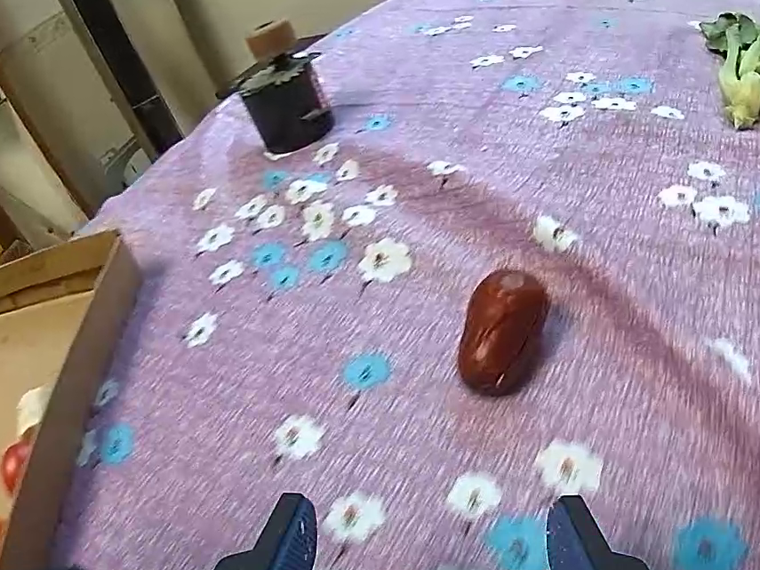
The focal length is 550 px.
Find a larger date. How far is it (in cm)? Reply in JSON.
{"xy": [500, 332], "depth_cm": 18.5}
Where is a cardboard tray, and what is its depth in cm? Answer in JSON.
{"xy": [108, 287], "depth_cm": 27.0}
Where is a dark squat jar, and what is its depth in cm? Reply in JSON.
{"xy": [285, 105], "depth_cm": 33.9}
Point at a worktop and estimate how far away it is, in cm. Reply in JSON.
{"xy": [724, 305], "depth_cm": 19.1}
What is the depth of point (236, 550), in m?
0.184
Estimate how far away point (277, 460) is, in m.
0.204
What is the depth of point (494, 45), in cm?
40.3
